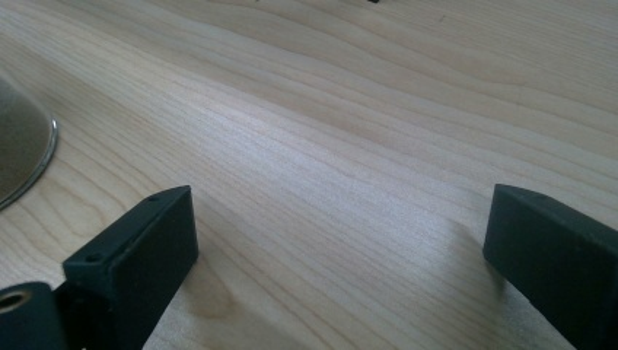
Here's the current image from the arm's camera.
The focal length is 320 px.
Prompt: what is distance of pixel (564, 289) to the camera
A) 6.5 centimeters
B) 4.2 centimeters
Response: A

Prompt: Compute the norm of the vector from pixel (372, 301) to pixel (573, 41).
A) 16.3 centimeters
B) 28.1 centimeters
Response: A

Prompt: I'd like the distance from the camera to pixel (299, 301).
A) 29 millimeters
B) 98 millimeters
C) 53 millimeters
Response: B

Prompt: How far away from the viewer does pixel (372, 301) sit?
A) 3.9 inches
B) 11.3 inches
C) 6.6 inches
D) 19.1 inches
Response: A

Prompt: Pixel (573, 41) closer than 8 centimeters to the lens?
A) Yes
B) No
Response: B

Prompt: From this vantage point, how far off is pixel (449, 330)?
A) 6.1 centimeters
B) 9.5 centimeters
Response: B

